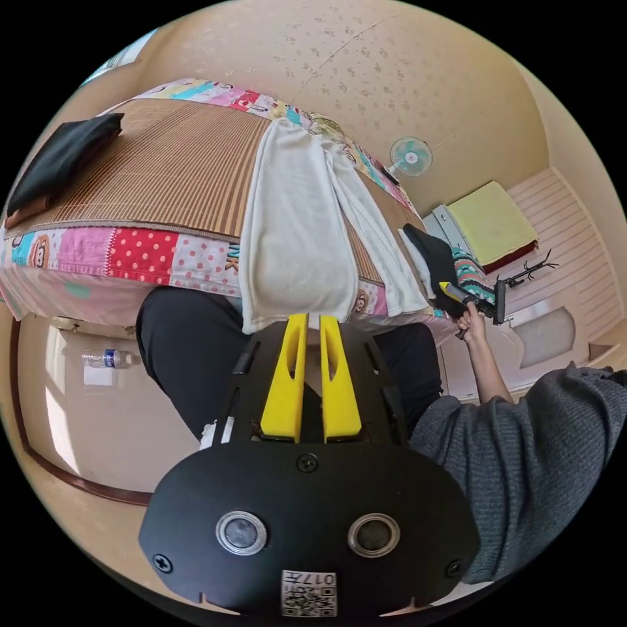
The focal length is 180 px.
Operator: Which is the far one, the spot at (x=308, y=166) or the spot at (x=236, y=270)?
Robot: the spot at (x=308, y=166)
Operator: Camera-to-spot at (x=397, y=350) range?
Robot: about 51.2 centimeters
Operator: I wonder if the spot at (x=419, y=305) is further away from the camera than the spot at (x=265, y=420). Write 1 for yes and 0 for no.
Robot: 1
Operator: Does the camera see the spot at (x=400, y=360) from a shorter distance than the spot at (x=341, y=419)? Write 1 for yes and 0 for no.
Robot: 0
